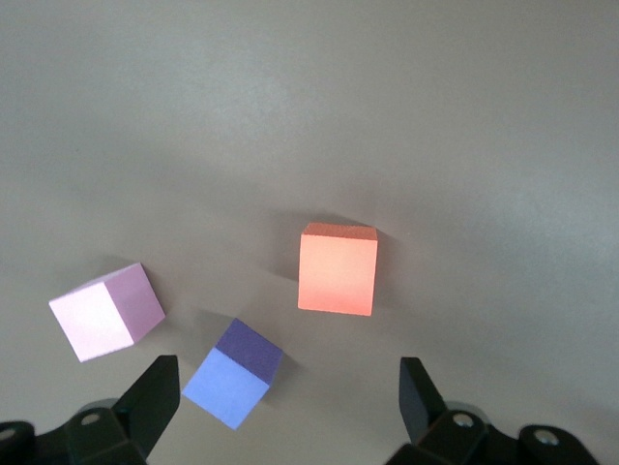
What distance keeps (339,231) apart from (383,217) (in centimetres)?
4.9

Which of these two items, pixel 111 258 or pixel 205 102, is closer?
pixel 205 102

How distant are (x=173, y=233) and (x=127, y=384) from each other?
0.184 metres

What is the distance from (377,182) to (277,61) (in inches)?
5.37

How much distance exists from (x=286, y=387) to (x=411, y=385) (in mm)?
286

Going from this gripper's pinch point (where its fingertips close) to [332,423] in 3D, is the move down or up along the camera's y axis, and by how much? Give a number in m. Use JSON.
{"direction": "down", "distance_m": 0.136}

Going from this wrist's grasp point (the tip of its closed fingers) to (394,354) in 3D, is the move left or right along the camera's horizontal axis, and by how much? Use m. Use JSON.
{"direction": "right", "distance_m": 0.091}

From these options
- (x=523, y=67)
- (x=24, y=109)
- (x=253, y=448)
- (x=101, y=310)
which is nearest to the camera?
(x=523, y=67)

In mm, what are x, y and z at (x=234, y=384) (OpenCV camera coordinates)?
(-68, 129, 327)

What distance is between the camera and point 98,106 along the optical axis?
1.132ft

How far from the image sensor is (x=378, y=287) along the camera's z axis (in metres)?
0.357

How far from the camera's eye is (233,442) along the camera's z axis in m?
0.413

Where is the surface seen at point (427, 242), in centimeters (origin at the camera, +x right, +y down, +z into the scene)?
(10.5, 0.5, 34.4)

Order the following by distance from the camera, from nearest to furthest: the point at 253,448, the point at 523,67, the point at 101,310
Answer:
the point at 523,67
the point at 101,310
the point at 253,448

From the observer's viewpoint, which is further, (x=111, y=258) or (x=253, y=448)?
(x=253, y=448)

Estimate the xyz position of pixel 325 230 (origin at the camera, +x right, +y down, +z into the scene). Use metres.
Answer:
(0.011, -0.006, 0.316)

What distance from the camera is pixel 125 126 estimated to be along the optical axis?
1.138ft

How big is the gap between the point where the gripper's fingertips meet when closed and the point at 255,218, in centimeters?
21.0

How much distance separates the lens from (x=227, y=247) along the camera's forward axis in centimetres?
36.3

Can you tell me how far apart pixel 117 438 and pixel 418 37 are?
1.090 ft

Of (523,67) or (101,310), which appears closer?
(523,67)

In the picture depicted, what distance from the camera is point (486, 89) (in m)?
0.311

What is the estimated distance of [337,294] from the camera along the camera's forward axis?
299mm

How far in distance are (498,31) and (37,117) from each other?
41.9 centimetres

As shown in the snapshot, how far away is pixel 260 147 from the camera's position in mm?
339

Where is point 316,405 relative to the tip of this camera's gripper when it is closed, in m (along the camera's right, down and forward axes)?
(0.015, 0.115, 0.228)

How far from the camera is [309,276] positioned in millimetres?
298
